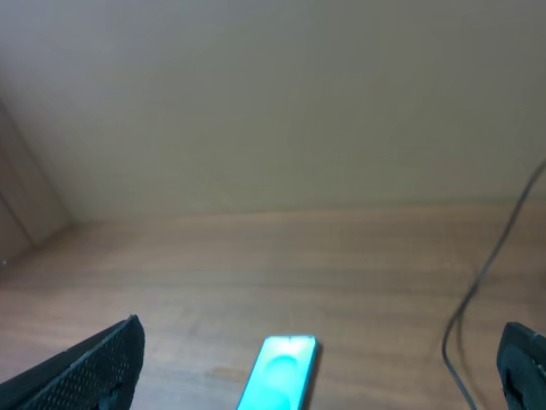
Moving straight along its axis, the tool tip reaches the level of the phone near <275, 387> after 19.8 centimeters.
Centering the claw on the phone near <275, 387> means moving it 4.9 centimeters left and 26.3 centimeters down.
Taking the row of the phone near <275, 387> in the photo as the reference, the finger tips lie above it.
